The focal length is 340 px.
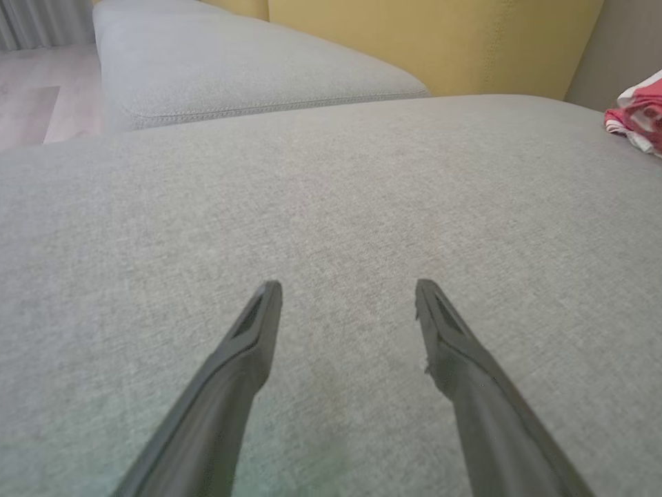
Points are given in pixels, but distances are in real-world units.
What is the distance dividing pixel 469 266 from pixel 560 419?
0.230 feet

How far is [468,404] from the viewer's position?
6.8 cm

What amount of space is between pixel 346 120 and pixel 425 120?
7.5 centimetres

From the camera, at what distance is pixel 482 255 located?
0.160 m

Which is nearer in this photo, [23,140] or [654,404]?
[654,404]

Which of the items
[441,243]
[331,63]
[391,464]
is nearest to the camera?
[391,464]

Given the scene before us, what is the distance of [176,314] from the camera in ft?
0.408

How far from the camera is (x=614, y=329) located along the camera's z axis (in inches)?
5.23

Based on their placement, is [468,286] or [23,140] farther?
[23,140]

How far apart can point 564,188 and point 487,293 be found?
0.444 feet

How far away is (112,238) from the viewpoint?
0.509 ft

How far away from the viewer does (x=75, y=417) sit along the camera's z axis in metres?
0.095

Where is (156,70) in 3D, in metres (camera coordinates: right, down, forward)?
(-0.275, -0.281, 0.549)

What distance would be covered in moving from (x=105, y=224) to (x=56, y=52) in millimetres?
3272

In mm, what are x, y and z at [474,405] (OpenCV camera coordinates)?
(29, 32, 65)

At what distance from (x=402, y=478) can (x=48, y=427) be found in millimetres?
101

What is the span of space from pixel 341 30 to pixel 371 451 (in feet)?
3.549

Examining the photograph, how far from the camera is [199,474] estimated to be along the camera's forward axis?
0.058 metres

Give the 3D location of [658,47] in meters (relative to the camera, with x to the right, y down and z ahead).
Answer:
(0.608, -0.376, 0.579)

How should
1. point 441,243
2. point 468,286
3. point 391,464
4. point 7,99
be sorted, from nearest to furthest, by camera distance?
point 391,464, point 468,286, point 441,243, point 7,99

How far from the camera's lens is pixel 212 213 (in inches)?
6.80

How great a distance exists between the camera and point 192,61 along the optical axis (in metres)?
0.575

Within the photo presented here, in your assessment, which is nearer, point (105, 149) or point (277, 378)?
point (277, 378)
